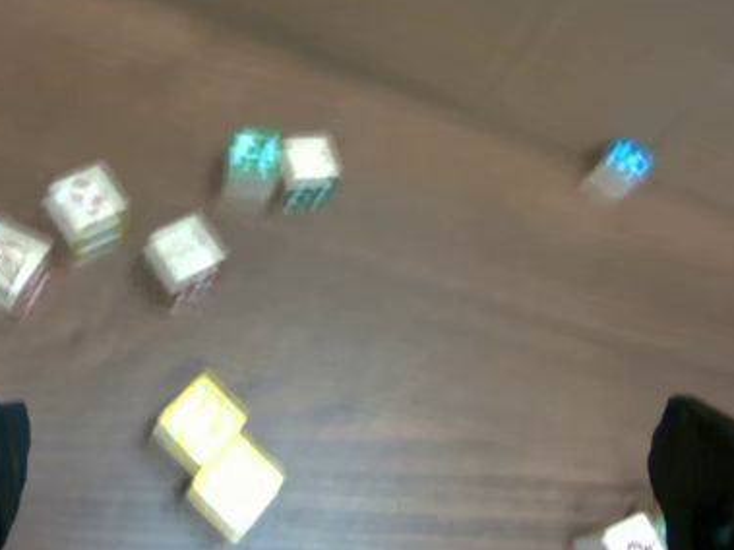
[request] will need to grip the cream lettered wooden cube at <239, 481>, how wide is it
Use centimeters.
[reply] 3.5 centimeters
